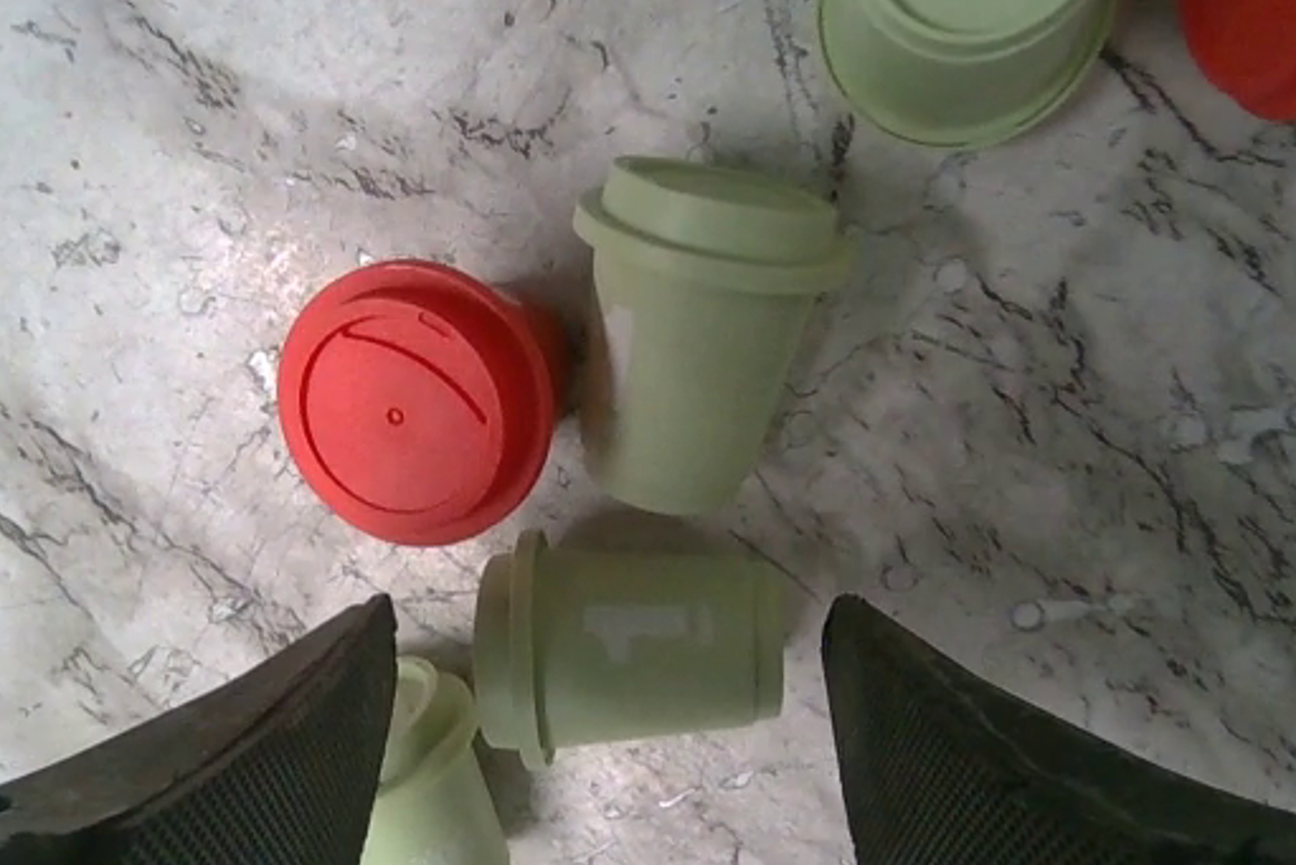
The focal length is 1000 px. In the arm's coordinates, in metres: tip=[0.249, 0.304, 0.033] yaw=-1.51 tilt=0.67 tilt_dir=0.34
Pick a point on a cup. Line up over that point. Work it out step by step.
Cup: at (599, 645)
Where the gripper would land: (586, 630)
Gap right in the image ≈ 0.005 m
Gap up in the image ≈ 0.001 m
Image right, in the arm's axes = (cos(yaw), sin(yaw)) = (cos(-1.51), sin(-1.51)) = (0.061, -0.998)
Image up, in the arm's axes = (-sin(yaw), cos(yaw)) = (0.998, 0.061)
Move = gap right × image right + gap up × image up = 0.005 × (0.061, -0.998) + 0.001 × (0.998, 0.061) = (0.001, -0.005) m
New position = tip + move = (0.249, 0.304) + (0.001, -0.005) = (0.250, 0.299) m
Distance to move = √(0.001² + (-0.005)²) = 0.005 m
Lined up before moving (within 0.02 m)? 0.005 < 0.02, so yes
